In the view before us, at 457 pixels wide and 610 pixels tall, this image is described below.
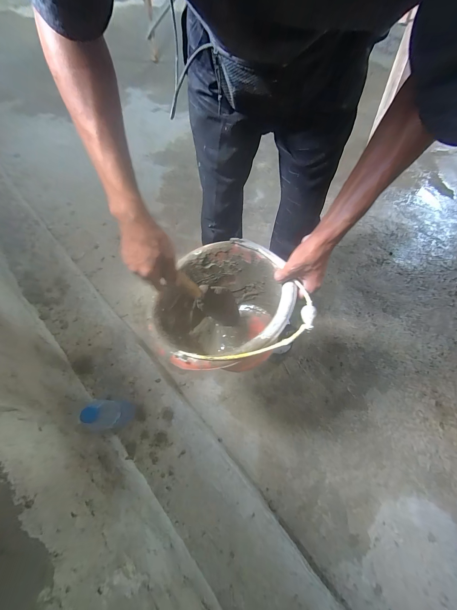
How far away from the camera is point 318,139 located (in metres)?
0.501

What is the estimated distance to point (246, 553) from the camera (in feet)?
1.837

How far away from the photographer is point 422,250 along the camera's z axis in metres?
1.177

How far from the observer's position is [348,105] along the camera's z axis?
0.465 meters

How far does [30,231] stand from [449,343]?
5.801 ft

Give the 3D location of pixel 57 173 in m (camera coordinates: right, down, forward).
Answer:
(-1.010, -0.776, 1.469)

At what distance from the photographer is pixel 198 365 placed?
417 mm

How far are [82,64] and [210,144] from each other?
28.6cm

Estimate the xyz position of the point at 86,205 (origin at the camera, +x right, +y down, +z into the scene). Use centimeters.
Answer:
(-75.5, -52.7, 131.9)

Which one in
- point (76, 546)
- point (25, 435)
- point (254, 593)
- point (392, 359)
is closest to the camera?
point (76, 546)

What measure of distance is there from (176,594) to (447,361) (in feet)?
3.450

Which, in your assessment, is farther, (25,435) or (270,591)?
(270,591)

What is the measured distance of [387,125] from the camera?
13.04 inches

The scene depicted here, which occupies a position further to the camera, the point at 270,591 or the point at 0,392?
the point at 270,591

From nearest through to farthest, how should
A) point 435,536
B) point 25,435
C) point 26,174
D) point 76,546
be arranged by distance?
point 76,546 < point 25,435 < point 435,536 < point 26,174

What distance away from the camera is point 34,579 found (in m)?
0.234

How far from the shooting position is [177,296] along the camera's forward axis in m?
0.579

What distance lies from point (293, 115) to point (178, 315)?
19.08 inches

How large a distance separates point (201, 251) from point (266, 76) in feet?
1.044

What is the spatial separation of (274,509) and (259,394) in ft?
1.009

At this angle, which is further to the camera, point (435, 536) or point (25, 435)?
point (435, 536)

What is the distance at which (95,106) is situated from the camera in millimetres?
306

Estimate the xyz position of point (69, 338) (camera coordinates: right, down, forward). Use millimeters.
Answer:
(-529, 110, 829)
